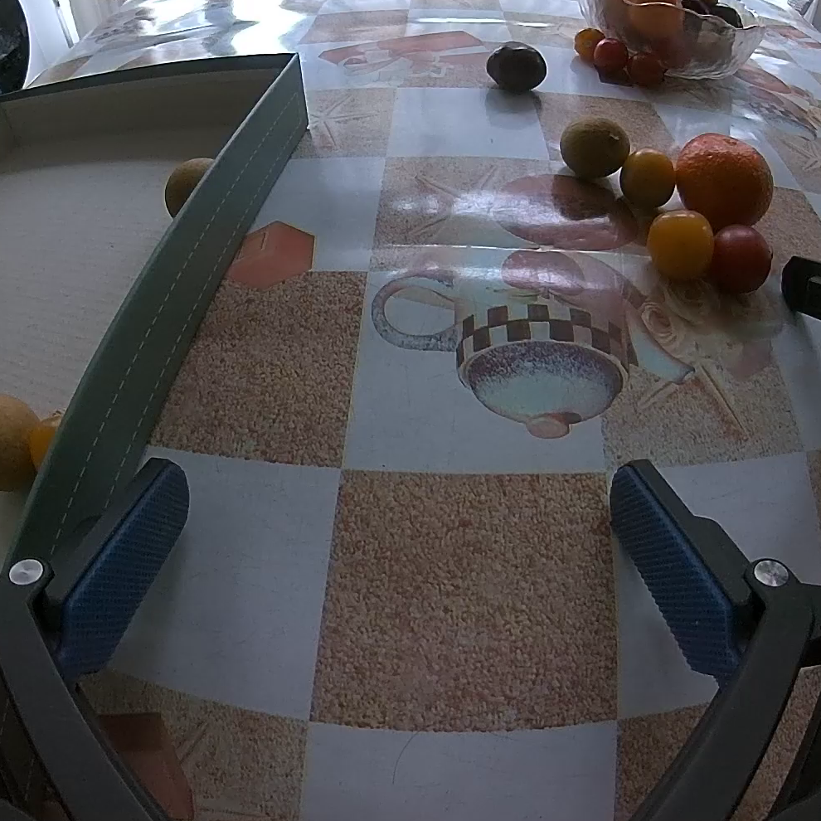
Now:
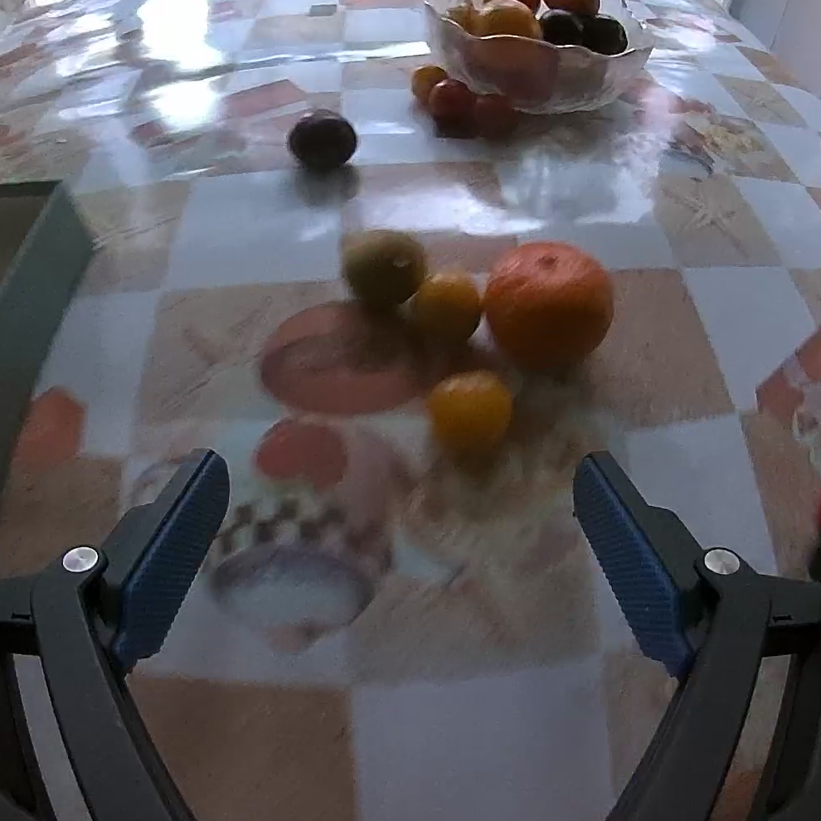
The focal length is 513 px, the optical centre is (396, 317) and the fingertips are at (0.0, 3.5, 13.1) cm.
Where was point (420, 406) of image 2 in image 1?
[635, 248]
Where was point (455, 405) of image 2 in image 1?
[678, 226]
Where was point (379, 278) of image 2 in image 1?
[594, 150]
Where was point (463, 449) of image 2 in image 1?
[676, 277]
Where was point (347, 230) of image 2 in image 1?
[547, 130]
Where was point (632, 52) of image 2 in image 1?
[753, 29]
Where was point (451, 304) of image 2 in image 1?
[656, 170]
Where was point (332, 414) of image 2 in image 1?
[563, 247]
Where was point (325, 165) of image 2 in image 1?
[519, 86]
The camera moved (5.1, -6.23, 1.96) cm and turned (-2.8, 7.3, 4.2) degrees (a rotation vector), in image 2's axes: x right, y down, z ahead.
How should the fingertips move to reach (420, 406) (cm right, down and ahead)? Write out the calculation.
Same point in image 1: (635, 248)
Lens distortion: noticeable, but triangulation still works here
Without the rotation = (635, 248) rotated by (2.8, -7.3, -4.2) degrees = (555, 212)
Shift in y = 212 - 406 = -194 px
Pixels from centre = 212 - 317 = -105 px
Depth = (focal length * move down - pixels from centre * move ahead) / shift = (513 * (-6.23) - (-105) * 1.96) / (-194) = (-3195.99 - (-205.8)) / (-194) = -2990.19 / (-194) = 15.4 cm
Right of the camera = (x - centre x) * depth / focal length = (420 - 396) * 15.4 / 513 = 0.7 cm
Down from the camera = (y - centre y) * depth / focal length = (406 - 317) * 15.4 / 513 = 2.7 cm
Offset = (right, down, depth) - fingertips = (0.7, 2.7, 15.4) - (0.0, 3.5, 13.1) = (0.7, -0.8, 2.3) cm
Would closing now pinch that exact spot? no
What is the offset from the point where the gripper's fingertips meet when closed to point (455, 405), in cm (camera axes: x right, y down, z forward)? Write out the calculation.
Same point in image 1: (678, 226)
Lens distortion: noticeable, but triangulation still works here
Without the rotation = (678, 226) rotated by (2.8, -7.3, -4.2) degrees = (593, 189)
Shift in y = 189 - 405 = -216 px
Pixels from centre = 189 - 317 = -128 px
Depth = (focal length * move down - pixels from centre * move ahead) / shift = (513 * (-6.23) - (-128) * 1.96) / (-216) = (-3195.99 - (-250.88)) / (-216) = -2945.11 / (-216) = 13.6 cm
Right of the camera = (x - centre x) * depth / focal length = (455 - 396) * 13.6 / 513 = 1.6 cm
Down from the camera = (y - centre y) * depth / focal length = (405 - 317) * 13.6 / 513 = 2.3 cm
Offset = (right, down, depth) - fingertips = (1.6, 2.3, 13.6) - (0.0, 3.5, 13.1) = (1.6, -1.2, 0.5) cm
Would closing now pinch that exact spot? maybe
